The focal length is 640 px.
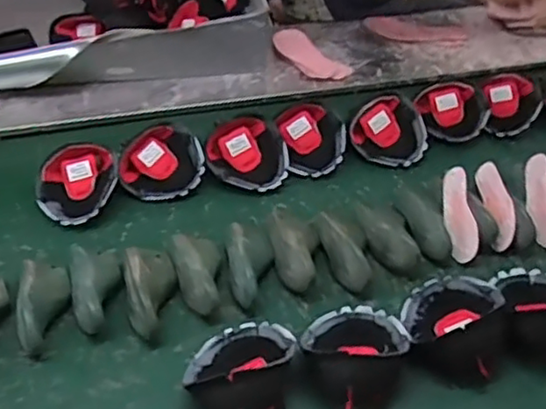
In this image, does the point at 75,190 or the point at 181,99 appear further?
the point at 181,99

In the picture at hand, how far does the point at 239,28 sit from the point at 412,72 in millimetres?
328

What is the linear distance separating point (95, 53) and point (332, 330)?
59.5 centimetres

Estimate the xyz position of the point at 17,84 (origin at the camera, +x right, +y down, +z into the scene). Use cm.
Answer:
(-41.6, -19.5, 105.5)

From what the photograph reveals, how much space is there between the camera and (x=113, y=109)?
1.091 metres

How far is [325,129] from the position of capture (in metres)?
1.009

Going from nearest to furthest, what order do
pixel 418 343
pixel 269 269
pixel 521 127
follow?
pixel 418 343
pixel 269 269
pixel 521 127

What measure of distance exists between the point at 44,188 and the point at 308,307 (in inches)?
16.63

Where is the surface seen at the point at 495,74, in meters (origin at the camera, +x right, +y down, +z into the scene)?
(0.388, -0.227, 1.107)

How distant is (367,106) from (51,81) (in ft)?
1.717

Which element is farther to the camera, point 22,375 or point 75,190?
point 75,190

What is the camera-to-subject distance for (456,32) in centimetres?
124.3

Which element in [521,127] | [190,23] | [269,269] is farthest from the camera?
[190,23]

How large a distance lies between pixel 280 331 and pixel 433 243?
266mm

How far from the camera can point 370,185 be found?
3.228 ft

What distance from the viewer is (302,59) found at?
3.788 feet

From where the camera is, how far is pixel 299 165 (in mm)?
991

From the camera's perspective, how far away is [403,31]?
1.252 m

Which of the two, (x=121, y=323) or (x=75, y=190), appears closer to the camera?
(x=121, y=323)

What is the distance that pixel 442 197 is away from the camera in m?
0.936

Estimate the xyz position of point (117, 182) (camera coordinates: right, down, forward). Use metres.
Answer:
(-0.220, -0.031, 0.912)

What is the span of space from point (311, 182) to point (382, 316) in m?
0.277

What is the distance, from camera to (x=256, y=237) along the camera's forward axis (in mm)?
856
